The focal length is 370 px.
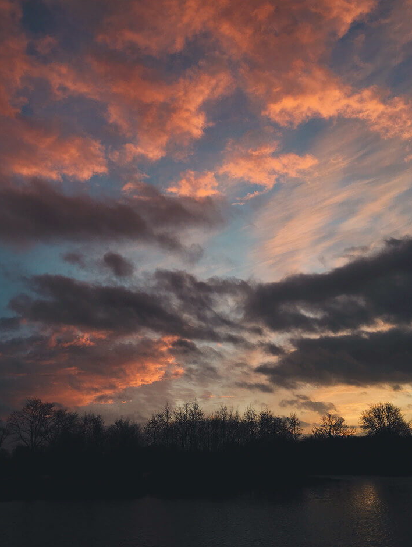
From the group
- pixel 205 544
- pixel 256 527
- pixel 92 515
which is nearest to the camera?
pixel 205 544

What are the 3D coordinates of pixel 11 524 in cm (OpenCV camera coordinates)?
(-2176, 2822, 4209)

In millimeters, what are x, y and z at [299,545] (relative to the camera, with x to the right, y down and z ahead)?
(7725, 22442, 31073)

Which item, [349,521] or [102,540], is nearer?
[102,540]

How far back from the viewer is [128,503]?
5778 centimetres

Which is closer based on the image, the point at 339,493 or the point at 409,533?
the point at 409,533

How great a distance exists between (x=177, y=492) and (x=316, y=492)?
26.2m

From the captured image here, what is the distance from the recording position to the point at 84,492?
72915 millimetres

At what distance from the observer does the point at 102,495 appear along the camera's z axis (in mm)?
68212

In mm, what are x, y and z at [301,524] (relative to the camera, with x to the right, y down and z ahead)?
(9989, 26461, 39646)

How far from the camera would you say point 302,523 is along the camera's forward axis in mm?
40310

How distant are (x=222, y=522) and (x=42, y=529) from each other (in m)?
18.9

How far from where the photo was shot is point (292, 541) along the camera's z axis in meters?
32.5

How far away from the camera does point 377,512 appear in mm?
45726

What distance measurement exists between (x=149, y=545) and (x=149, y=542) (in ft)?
3.87

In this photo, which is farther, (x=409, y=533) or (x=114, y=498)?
(x=114, y=498)

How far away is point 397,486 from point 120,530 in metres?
62.0

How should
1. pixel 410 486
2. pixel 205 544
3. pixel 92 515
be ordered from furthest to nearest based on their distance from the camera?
pixel 410 486 > pixel 92 515 > pixel 205 544

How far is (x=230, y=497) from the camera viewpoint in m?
64.2

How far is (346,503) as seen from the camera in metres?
53.8

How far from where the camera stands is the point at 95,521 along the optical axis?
43.2 m

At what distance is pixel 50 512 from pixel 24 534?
15043mm

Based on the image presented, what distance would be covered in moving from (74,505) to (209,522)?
2604cm
